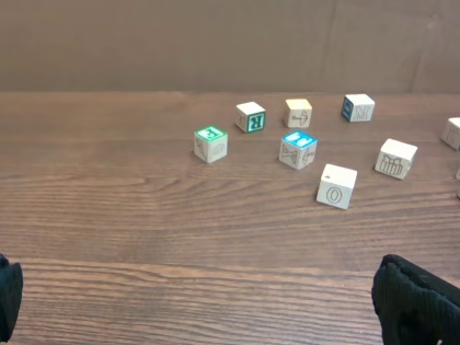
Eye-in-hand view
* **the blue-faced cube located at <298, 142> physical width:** 1.6 in.
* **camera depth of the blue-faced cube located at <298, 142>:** 15.8 in.
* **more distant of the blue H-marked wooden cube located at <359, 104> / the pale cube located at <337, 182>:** The blue H-marked wooden cube.
